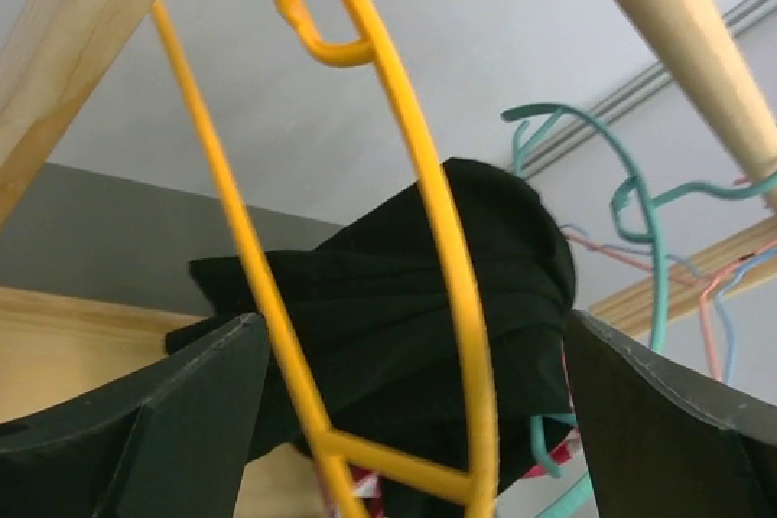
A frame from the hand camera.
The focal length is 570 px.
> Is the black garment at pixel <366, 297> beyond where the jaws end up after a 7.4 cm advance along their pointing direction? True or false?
true
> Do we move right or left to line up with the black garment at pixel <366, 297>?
Pretty sure it's left.
